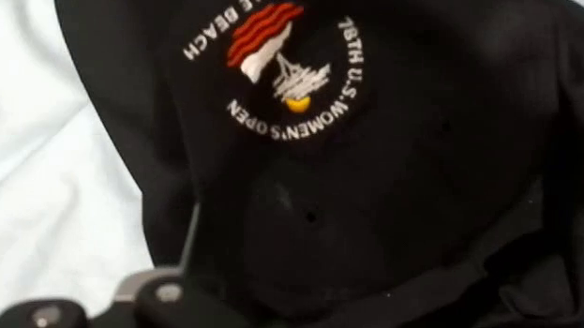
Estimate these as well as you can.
the surface at (401, 23) depth value = 22.1cm
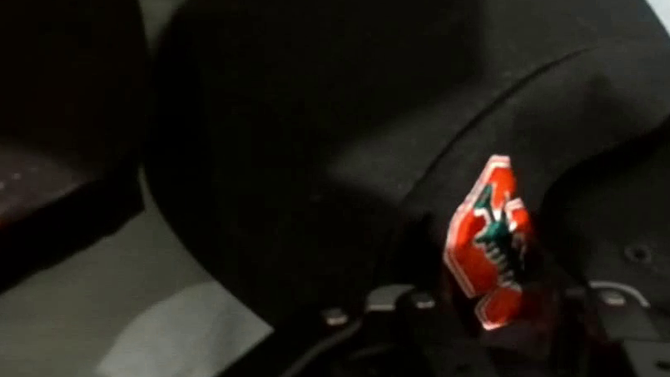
the surface at (290, 95) depth value = 14.7cm
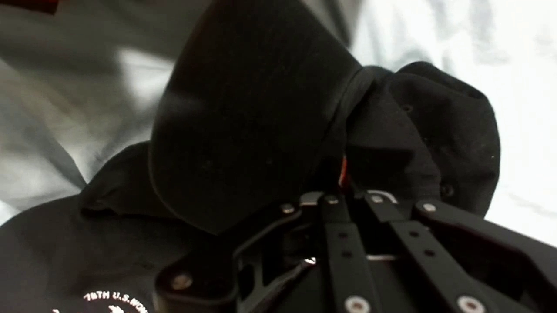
the surface at (224, 169) depth value = 15.3cm
